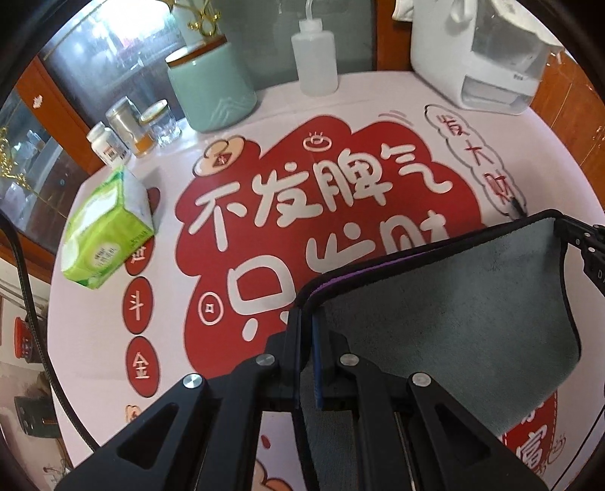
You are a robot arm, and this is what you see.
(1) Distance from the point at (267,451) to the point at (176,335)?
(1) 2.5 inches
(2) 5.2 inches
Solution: (2)
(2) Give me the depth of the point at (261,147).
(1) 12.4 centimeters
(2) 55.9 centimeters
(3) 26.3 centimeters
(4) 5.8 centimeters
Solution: (3)
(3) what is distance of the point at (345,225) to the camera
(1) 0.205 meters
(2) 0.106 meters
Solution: (1)
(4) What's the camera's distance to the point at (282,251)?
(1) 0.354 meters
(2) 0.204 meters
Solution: (2)
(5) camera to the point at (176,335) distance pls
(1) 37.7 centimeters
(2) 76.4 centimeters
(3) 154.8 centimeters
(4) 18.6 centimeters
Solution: (4)
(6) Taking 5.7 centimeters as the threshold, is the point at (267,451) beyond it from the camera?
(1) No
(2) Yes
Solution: (2)
